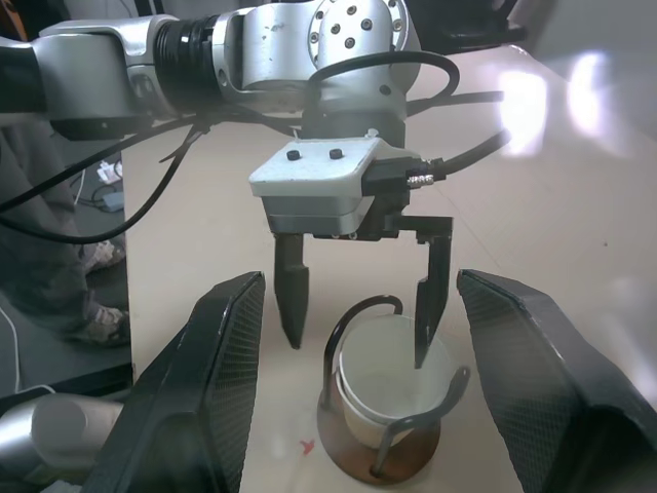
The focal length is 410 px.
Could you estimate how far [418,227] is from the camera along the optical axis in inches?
8.24

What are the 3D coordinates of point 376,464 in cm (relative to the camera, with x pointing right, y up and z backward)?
(4.0, -16.1, -29.8)

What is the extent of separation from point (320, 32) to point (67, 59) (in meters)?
0.146

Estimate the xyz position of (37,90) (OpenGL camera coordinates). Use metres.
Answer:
(-0.166, 0.091, -0.232)

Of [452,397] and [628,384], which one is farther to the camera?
[452,397]

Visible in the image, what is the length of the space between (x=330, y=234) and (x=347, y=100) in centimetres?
7.8

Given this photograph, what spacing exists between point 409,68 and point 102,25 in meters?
0.177

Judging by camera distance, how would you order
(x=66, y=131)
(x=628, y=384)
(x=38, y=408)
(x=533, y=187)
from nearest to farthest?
(x=628, y=384) < (x=66, y=131) < (x=38, y=408) < (x=533, y=187)

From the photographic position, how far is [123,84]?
23.9 centimetres

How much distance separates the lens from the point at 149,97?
9.63 inches

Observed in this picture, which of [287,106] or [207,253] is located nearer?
[287,106]

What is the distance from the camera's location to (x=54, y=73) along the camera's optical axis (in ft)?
0.755

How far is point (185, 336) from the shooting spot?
71mm

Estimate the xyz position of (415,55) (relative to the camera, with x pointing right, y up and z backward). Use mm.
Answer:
(45, 93, -196)

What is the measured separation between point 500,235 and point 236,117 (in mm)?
351

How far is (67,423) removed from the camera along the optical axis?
0.414 meters

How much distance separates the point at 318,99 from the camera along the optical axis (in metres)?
0.208

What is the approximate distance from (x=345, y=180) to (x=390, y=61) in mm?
85

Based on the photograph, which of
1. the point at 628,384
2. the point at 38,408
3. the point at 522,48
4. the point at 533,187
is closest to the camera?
the point at 628,384

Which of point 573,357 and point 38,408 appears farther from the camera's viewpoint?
point 38,408

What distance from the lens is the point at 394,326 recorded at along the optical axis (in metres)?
0.281

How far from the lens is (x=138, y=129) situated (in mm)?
261

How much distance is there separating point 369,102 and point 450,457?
0.911 feet
